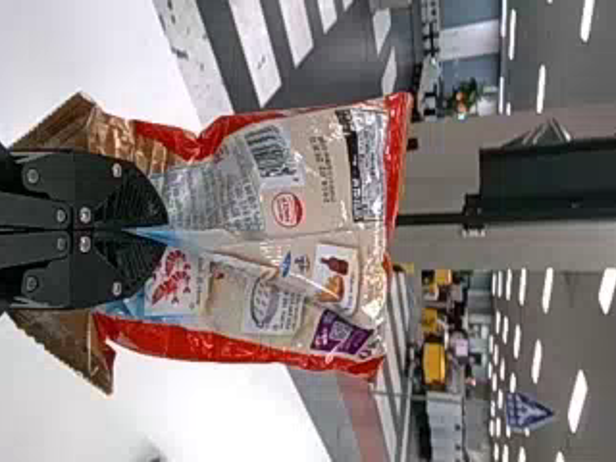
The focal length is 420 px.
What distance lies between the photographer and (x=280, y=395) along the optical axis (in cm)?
93.3

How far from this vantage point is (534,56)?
829.6 cm

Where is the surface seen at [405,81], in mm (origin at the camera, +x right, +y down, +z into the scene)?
(2193, -3375, 9434)

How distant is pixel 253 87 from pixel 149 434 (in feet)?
7.249

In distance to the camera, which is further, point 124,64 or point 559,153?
point 559,153

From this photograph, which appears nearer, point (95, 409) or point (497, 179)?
point (95, 409)

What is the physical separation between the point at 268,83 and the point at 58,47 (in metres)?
2.356

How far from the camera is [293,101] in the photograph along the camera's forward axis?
9.859 ft

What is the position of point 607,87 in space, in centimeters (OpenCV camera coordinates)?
(330.1, -158.6, 462.6)

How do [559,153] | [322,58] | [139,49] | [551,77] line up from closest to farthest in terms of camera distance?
1. [139,49]
2. [559,153]
3. [322,58]
4. [551,77]

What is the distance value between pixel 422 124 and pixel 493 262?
1053 millimetres

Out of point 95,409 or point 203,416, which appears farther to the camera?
point 203,416

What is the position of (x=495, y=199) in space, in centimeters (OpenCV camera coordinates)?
(69.3, -11.8, 155.3)

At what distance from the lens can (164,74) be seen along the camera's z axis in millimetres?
515

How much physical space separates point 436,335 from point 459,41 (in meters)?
9.811

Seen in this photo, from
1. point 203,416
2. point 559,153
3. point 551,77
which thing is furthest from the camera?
point 551,77

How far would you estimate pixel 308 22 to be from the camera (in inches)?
132.91

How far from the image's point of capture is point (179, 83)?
54.2 cm

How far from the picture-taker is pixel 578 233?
2.290 meters

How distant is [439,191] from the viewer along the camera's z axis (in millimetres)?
2395

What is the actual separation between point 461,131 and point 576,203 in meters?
1.343

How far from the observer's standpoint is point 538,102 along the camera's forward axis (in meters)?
8.010

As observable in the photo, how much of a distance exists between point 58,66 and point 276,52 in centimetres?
256.2
